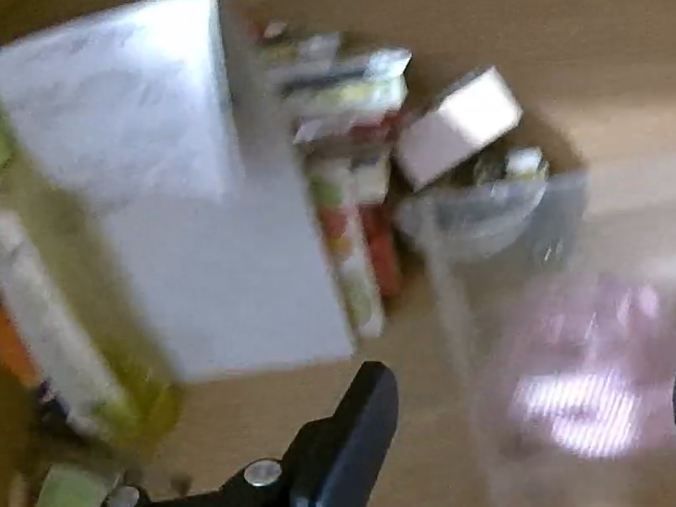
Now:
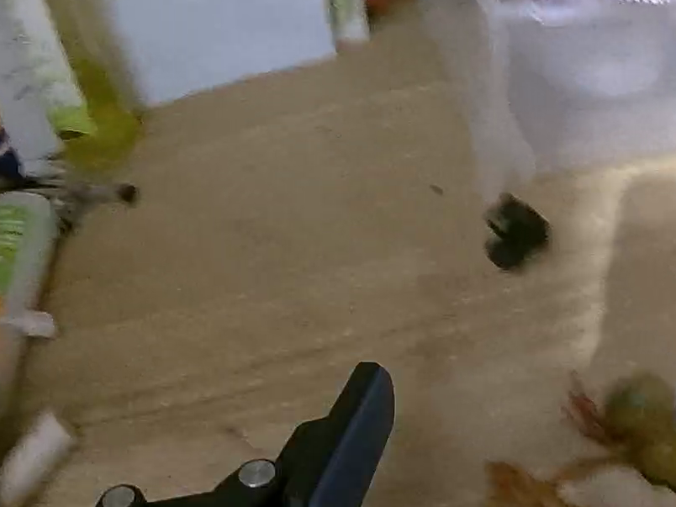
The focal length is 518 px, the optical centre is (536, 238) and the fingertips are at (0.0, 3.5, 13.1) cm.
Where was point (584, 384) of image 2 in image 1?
out of view
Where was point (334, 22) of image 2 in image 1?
[351, 325]
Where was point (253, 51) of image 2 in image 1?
[276, 343]
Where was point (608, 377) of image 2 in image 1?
out of view
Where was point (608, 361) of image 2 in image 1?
out of view
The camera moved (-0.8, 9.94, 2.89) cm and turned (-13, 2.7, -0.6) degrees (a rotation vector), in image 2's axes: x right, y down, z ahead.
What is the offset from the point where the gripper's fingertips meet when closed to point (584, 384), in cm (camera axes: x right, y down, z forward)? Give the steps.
Same point in image 1: out of view, so can't triangulate
Depth: about 14.8 cm
Right of the camera = (x - centre x) * depth / focal length = (584 - 536) * 14.8 / 518 = 1.4 cm
Down from the camera = (y - centre y) * depth / focal length = (384 - 238) * 14.8 / 518 = 4.2 cm
From the fingertips = (right, down, depth) - fingertips = (1.4, 4.2, 14.8) - (0.0, 3.5, 13.1) = (1.4, 0.7, 1.7) cm
Is that point where the fingertips would close? maybe
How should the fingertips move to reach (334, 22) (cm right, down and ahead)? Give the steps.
Same point in image 1: (351, 325)
Lens distortion: too large to triangulate
Depth: about 25.0 cm
Right of the camera: about -11.1 cm
Down from the camera: about -11.9 cm
From the fingertips = (right, down, depth) - fingertips = (-11.1, -11.9, 25.0) - (0.0, 3.5, 13.1) = (-11.1, -15.4, 11.9) cm
Is that point where the fingertips would close? no
